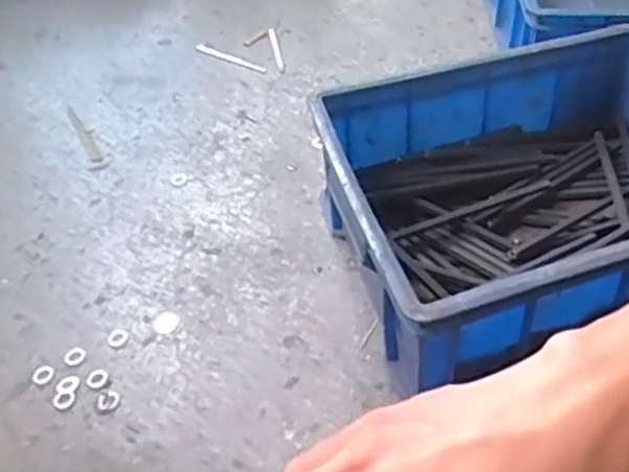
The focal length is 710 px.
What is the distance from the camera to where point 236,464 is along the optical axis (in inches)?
24.63

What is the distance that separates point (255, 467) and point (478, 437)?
0.378 metres

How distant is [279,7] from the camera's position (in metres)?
1.114

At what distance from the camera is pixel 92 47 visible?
1.077 m

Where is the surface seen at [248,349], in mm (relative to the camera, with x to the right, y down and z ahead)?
(-54, 97, 692)

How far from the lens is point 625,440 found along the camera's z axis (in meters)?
0.268

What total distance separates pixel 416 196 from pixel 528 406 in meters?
0.483

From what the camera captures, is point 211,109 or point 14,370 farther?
point 211,109

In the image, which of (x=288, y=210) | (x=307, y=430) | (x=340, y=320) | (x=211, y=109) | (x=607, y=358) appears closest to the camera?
(x=607, y=358)

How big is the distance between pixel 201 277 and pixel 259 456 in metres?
0.200

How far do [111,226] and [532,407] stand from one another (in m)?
0.621

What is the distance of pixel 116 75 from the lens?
3.327ft

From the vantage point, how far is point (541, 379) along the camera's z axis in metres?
0.283

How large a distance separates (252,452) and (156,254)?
9.69 inches

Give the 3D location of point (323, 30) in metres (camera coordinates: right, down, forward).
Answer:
(0.014, -0.313, 1.059)

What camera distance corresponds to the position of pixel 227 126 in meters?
0.919

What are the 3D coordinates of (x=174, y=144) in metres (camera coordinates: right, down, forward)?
(-0.165, -0.116, 0.904)

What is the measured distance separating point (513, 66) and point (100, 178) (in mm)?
489

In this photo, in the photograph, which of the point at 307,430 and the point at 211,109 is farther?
the point at 211,109

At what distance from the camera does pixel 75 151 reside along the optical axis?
909mm

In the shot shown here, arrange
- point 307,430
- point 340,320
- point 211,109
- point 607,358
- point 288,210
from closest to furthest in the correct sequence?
point 607,358 → point 307,430 → point 340,320 → point 288,210 → point 211,109

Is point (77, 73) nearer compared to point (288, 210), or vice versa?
point (288, 210)

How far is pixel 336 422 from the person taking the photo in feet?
2.086
